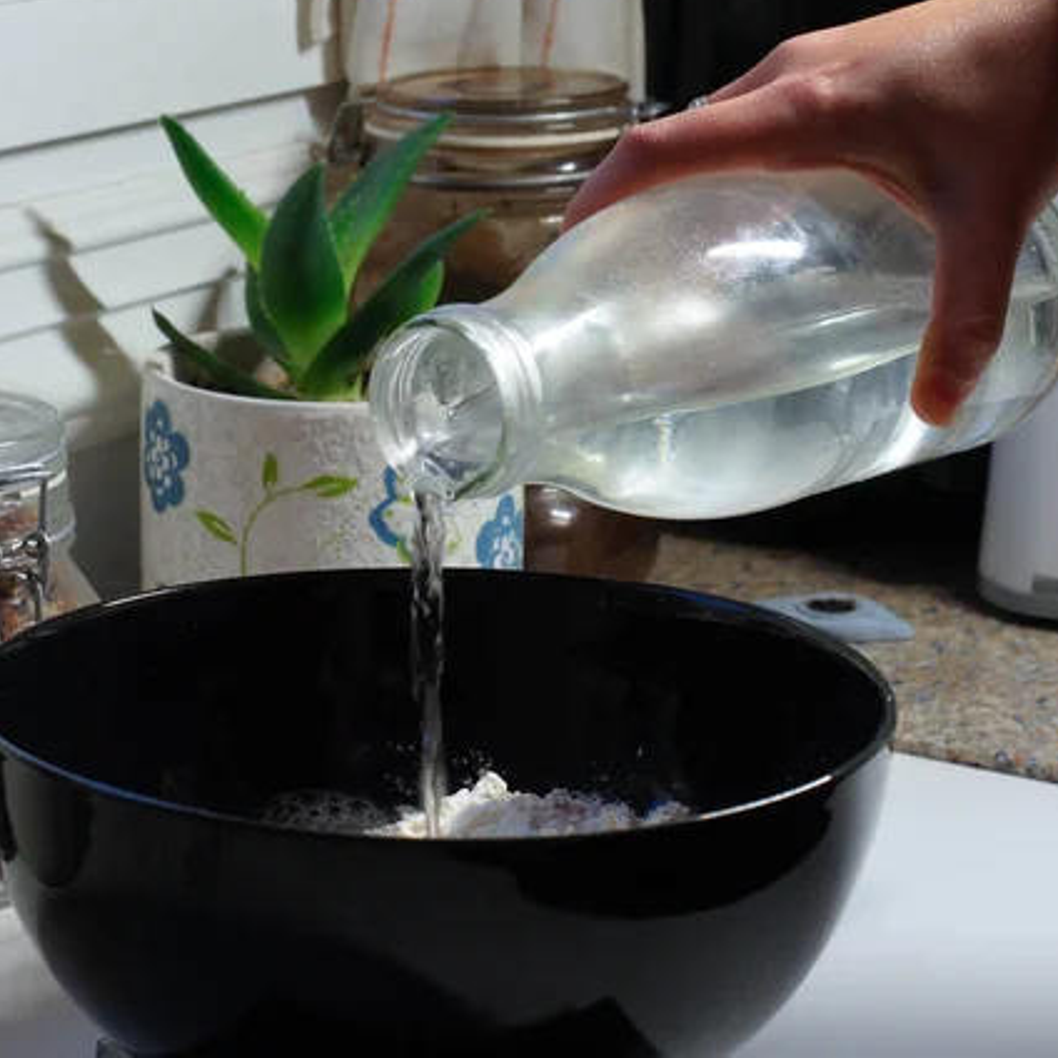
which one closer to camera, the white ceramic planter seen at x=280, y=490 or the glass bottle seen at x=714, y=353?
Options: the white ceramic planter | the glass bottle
the glass bottle
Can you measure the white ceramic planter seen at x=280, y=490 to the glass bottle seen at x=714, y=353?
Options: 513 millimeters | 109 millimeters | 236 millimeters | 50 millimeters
236 millimeters
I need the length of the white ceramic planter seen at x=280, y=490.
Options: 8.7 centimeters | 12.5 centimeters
12.5 centimeters
